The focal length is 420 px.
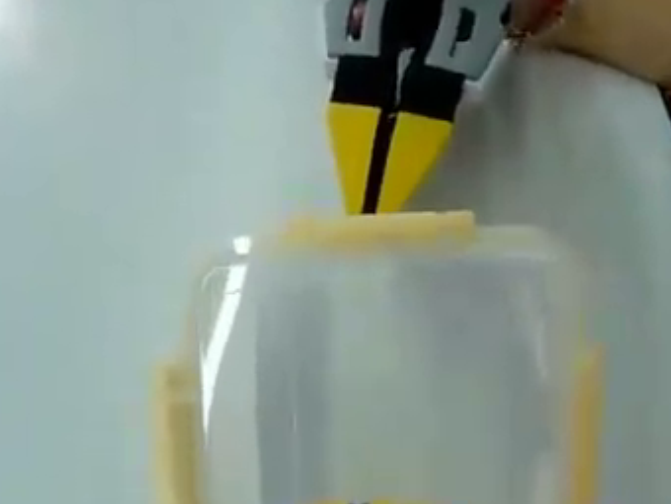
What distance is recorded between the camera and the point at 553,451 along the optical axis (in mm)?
174

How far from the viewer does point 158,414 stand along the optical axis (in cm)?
20.2

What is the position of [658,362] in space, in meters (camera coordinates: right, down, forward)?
(0.182, 0.056, 0.176)

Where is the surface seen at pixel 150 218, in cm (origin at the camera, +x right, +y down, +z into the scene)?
(-11.0, -2.2, 23.1)

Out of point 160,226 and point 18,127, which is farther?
point 18,127

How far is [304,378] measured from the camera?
198 mm

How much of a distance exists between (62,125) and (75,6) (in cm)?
17.0

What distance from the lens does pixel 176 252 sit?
223mm

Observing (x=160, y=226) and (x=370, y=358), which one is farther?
(x=160, y=226)

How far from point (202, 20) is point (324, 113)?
0.14m

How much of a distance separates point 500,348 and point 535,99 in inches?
5.95

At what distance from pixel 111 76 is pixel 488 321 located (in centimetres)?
31.2

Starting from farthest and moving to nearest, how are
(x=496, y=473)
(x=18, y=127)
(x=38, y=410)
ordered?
(x=18, y=127) > (x=38, y=410) > (x=496, y=473)

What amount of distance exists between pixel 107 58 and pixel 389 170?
0.27 meters

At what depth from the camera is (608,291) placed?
7.48 inches

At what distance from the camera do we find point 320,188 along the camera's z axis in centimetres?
22.1

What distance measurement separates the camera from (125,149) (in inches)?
9.73

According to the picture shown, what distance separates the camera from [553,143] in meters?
0.21

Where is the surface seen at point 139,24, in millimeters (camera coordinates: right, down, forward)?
(-161, -193, 280)

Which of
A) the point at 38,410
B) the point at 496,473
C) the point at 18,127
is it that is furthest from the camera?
the point at 18,127

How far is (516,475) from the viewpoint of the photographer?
17.3 centimetres

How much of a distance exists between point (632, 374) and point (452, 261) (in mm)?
121

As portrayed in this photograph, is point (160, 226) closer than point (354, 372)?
No
